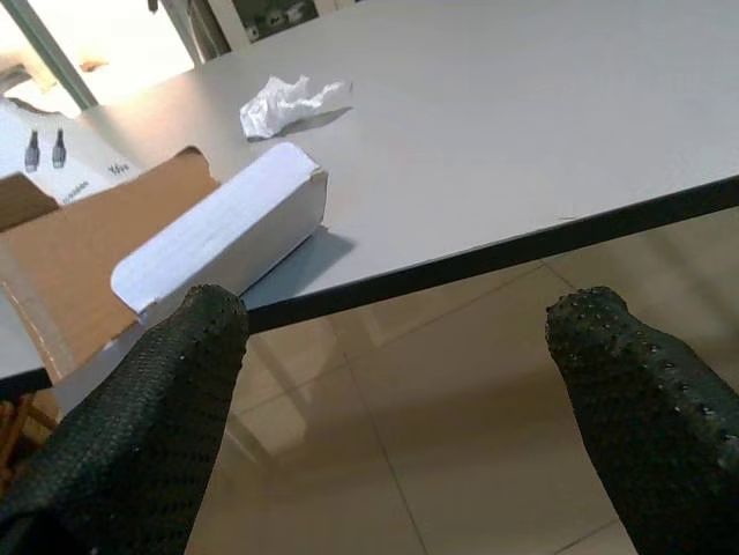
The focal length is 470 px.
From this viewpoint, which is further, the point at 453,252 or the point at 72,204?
the point at 72,204

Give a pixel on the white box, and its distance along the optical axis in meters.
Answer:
(221,237), 0.180 meters

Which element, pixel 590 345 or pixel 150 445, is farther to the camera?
pixel 590 345

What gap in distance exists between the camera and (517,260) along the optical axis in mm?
198

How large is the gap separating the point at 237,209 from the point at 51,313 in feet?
0.441

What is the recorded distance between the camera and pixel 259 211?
185 millimetres

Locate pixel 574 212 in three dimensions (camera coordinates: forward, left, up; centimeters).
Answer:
(18.8, -8.3, 2.4)

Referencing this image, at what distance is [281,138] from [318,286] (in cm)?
19.3

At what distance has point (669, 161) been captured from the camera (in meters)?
0.191

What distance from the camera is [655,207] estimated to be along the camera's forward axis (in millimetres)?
181

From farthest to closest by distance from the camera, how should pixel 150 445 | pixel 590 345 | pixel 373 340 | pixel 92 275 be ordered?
pixel 373 340 → pixel 92 275 → pixel 590 345 → pixel 150 445

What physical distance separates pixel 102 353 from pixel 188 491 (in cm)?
14.1

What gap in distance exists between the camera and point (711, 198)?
178mm

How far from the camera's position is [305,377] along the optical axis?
1.022 meters

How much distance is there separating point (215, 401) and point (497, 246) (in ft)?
0.466

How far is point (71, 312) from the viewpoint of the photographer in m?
0.239

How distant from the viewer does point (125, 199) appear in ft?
0.973

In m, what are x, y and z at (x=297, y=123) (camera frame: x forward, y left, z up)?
(0.370, 0.057, 0.117)
